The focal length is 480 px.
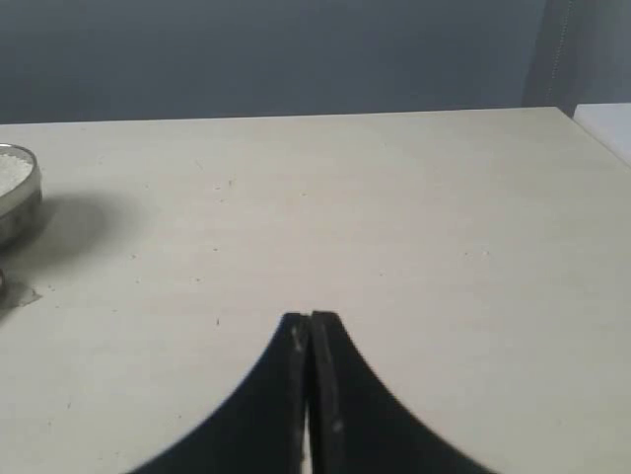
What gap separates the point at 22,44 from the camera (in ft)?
2.708

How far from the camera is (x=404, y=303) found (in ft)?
1.223

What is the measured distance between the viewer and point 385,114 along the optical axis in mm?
670

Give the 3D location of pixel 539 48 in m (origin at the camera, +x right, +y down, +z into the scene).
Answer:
(0.425, -0.316, 0.922)

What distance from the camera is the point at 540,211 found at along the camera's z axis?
18.58 inches

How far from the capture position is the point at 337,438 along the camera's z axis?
0.220 feet

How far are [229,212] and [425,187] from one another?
20.6 centimetres

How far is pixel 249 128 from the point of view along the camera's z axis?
0.639 meters

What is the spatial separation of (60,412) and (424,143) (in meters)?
0.464

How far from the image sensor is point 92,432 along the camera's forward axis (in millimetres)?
290

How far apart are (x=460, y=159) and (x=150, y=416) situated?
0.420 m

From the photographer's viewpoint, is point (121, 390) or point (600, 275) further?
point (600, 275)

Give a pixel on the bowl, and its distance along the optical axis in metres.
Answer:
(21, 207), 0.410 metres

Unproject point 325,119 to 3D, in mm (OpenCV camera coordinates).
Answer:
(16, -131, 659)

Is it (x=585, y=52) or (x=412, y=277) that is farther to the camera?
(x=585, y=52)

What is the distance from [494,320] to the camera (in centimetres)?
35.8

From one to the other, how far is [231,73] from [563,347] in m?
0.718

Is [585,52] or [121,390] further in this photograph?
[585,52]
